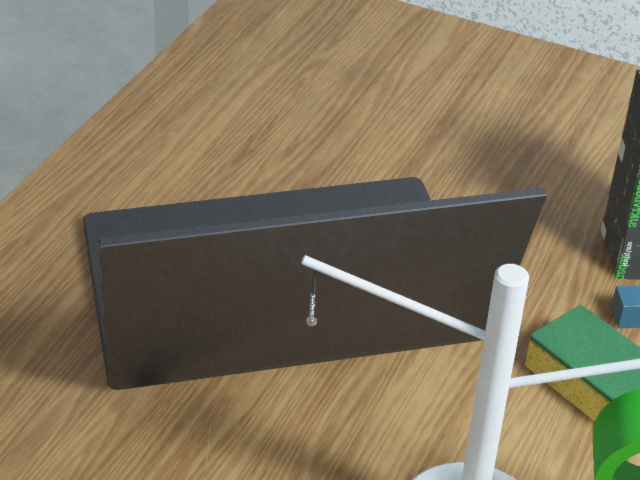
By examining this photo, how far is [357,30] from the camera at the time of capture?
162.3 cm

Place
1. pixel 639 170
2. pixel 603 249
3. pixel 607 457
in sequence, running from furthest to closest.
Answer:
1. pixel 603 249
2. pixel 639 170
3. pixel 607 457

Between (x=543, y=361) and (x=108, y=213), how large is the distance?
1.453ft

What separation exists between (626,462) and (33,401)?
48.9cm

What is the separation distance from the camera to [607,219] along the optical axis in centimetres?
132.8

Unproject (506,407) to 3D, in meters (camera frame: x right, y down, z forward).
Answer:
(0.159, 0.143, 1.166)

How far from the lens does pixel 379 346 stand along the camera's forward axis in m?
1.196

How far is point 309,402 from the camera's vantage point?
3.811 ft

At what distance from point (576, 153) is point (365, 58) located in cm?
27.9

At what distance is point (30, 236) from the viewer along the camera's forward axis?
4.308ft

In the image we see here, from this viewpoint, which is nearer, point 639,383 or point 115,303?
point 115,303

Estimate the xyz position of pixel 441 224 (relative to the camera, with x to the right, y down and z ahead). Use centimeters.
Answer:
(9.3, -1.2, 105.3)

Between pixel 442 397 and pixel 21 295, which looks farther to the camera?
pixel 21 295

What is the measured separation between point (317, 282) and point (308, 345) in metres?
0.100

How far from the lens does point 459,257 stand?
3.607ft

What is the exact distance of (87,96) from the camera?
2.664 m

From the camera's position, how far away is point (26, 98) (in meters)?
2.651
